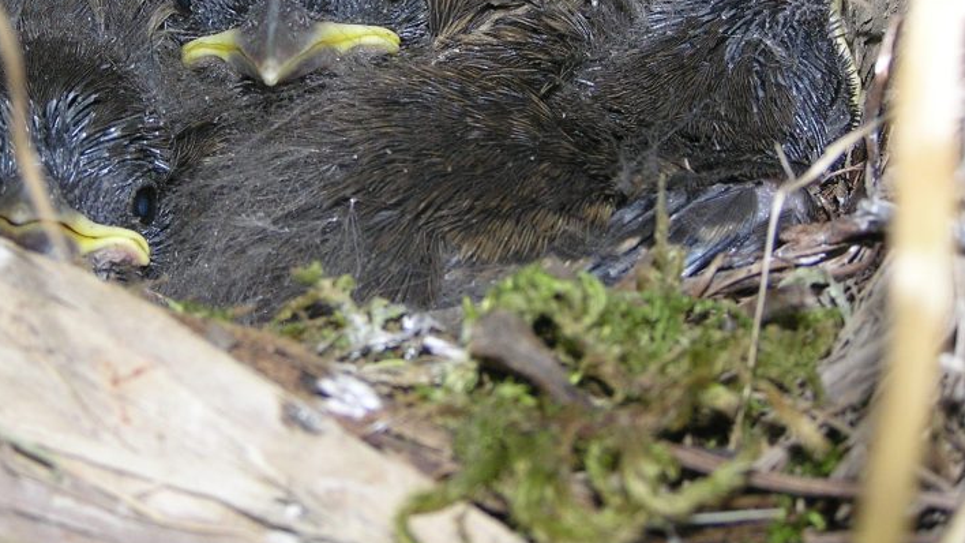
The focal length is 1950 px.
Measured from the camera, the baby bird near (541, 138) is 4.8in away.
